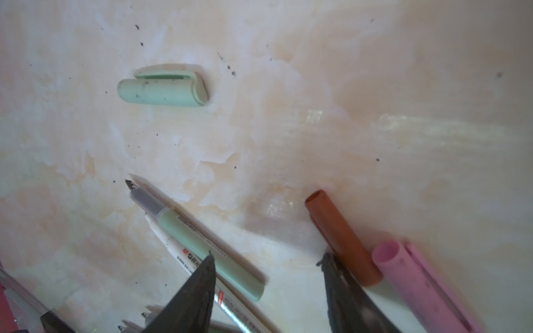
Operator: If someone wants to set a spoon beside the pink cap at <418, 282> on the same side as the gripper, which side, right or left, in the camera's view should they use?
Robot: Left
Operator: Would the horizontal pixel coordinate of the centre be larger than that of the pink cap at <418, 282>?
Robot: No
